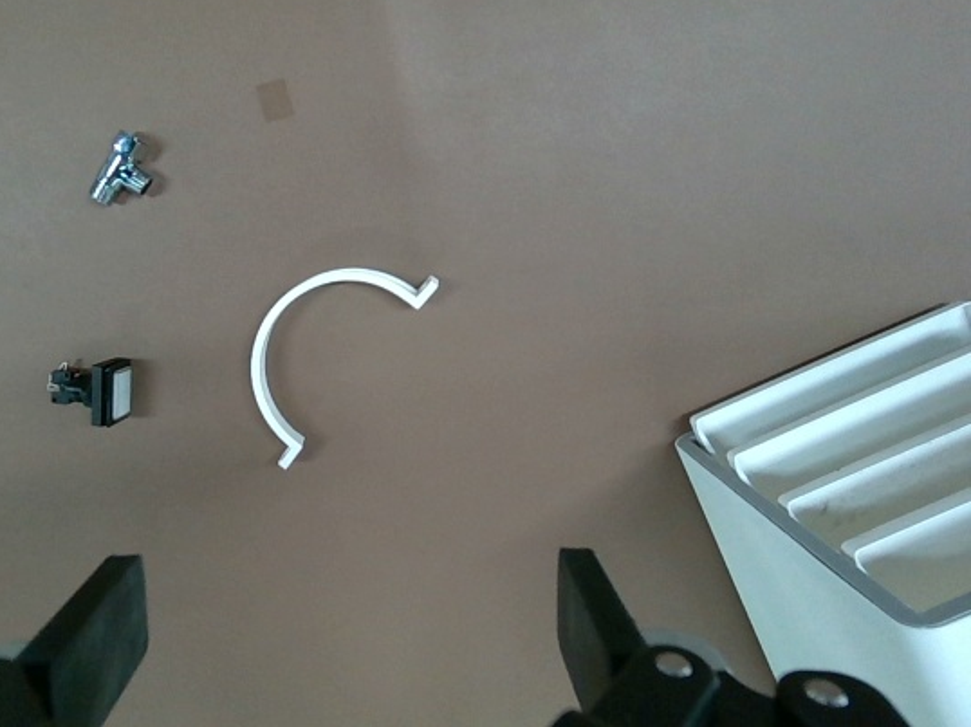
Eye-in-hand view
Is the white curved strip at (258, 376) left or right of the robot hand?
left
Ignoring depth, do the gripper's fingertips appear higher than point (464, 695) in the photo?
yes
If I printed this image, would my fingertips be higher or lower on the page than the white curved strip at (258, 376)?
lower
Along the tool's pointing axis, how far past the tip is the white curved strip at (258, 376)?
403 millimeters
